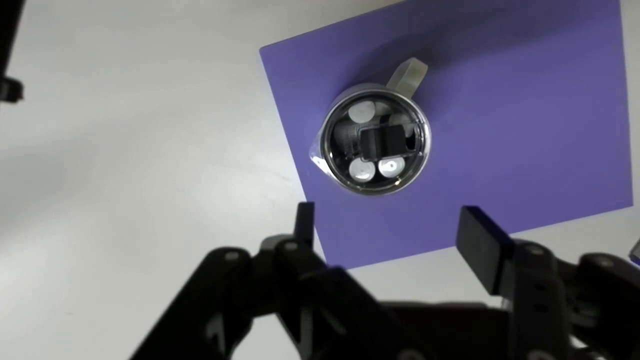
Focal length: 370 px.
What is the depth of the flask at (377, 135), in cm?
30.5
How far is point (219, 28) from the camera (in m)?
0.36
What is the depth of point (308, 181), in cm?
40.2
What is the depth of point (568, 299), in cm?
11.5
